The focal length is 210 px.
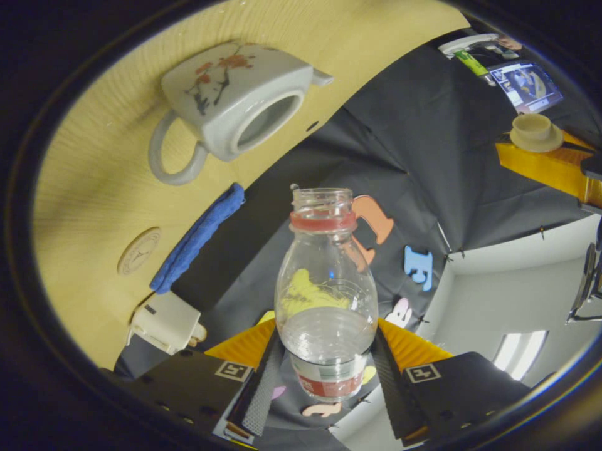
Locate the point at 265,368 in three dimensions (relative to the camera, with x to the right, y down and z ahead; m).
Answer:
(-0.021, 0.078, 0.072)

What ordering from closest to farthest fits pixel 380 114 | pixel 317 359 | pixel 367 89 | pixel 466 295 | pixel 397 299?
pixel 317 359, pixel 367 89, pixel 380 114, pixel 397 299, pixel 466 295

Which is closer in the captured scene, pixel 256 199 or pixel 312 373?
pixel 312 373

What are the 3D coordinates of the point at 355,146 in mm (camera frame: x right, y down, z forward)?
(250, -436, 876)

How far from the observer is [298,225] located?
9.6cm

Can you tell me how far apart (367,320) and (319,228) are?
6.2 centimetres

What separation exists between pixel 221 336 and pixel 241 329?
0.083m

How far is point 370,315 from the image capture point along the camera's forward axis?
0.093m

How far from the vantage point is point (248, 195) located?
671 mm

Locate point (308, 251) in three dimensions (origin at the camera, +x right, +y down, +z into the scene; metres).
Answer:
(0.004, 0.014, 0.097)

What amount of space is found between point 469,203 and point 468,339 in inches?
68.59

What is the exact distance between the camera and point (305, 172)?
30.01 inches

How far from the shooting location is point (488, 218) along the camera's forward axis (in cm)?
91.2

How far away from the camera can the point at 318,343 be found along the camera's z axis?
0.300 ft

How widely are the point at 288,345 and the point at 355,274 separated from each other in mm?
66

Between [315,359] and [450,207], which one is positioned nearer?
[315,359]

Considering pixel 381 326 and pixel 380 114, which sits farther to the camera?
pixel 380 114

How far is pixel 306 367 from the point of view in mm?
96

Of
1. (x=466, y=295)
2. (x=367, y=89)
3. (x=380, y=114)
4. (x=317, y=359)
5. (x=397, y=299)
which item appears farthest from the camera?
(x=466, y=295)

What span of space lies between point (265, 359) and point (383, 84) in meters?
0.904

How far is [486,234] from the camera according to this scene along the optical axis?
1.000 m

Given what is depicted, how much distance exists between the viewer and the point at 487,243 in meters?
1.049

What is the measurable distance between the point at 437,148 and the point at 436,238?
79.5cm
